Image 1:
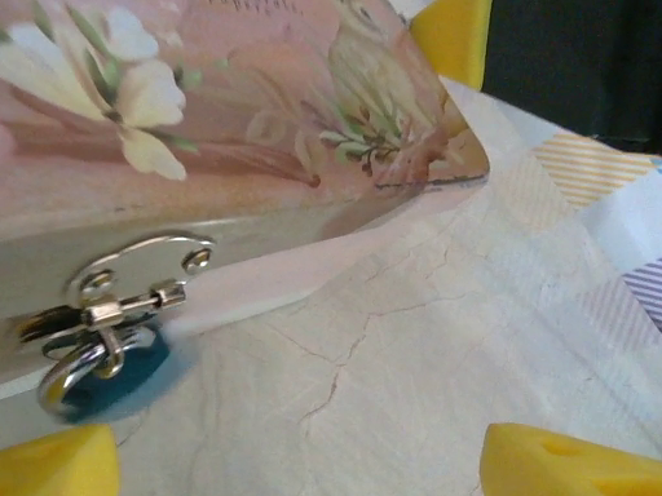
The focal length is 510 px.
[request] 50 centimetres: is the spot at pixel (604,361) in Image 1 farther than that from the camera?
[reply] no
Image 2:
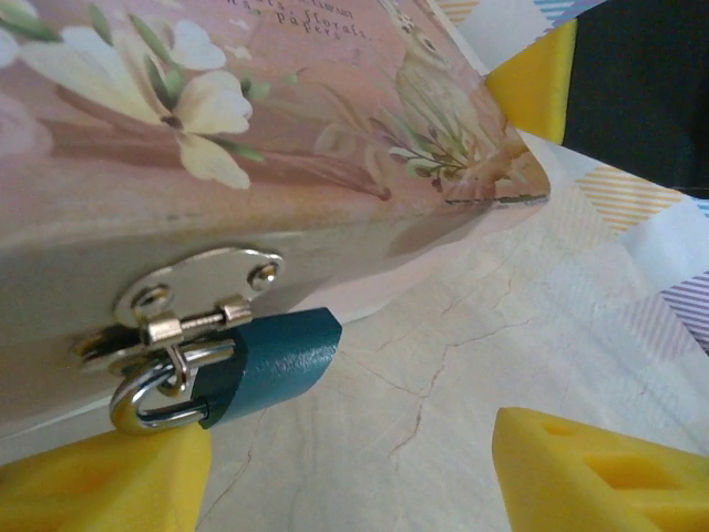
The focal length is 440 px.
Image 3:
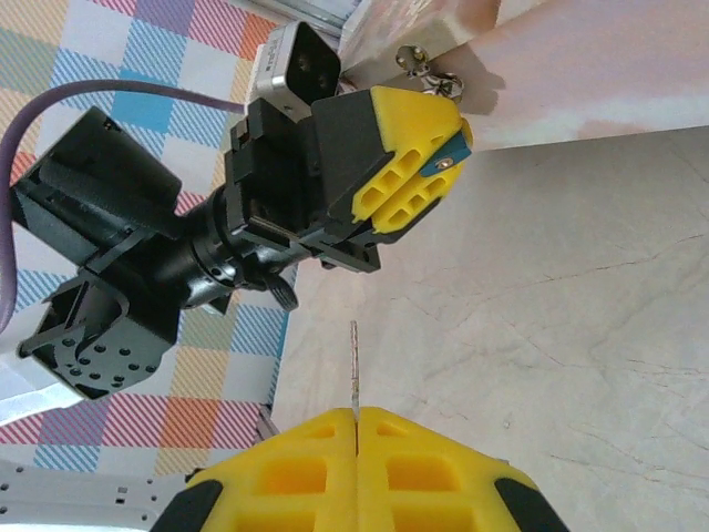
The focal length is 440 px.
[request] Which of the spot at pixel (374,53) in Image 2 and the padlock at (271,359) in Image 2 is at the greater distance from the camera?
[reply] The spot at pixel (374,53) in Image 2, it's more distant.
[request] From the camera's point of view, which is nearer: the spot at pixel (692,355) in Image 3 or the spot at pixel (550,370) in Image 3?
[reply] the spot at pixel (692,355) in Image 3
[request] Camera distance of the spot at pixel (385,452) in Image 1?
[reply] 18.8 centimetres, roughly.
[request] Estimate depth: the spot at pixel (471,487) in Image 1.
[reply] It's 21.1 centimetres away.
